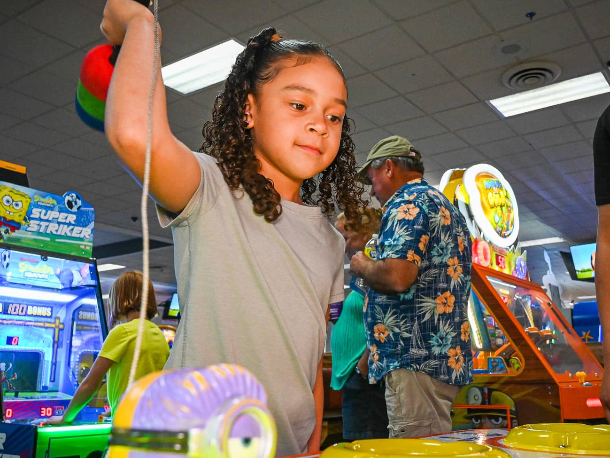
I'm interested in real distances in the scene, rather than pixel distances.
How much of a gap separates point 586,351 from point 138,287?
242 centimetres

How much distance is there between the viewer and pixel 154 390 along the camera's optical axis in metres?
0.34

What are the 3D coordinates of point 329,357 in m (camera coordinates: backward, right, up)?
(-4.60, 0.20, -1.04)

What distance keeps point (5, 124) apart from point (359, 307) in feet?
18.6

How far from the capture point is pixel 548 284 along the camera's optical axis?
5.92m

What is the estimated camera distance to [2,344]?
8.75ft

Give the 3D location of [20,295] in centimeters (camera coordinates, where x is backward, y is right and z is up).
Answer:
(-275, -133, -31)

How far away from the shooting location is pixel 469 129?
6478 mm

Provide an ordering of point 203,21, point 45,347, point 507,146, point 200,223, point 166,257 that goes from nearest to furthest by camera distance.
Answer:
point 200,223
point 45,347
point 203,21
point 507,146
point 166,257

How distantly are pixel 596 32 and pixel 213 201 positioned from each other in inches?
189

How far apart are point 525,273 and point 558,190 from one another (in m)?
5.02

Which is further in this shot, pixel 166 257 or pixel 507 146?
pixel 166 257

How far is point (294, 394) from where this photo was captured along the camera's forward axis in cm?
97

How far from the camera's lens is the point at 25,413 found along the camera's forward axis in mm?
2616

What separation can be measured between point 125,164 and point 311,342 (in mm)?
517

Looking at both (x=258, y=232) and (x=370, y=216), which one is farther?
(x=370, y=216)

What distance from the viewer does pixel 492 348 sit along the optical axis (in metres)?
2.94

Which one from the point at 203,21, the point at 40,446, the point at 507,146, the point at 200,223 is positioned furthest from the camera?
the point at 507,146

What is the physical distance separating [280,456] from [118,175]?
24.3ft

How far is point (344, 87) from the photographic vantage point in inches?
39.4

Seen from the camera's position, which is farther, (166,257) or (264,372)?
(166,257)

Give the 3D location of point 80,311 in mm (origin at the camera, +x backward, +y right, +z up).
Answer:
(-3011, -1156, -428)

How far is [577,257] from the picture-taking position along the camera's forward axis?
990 cm
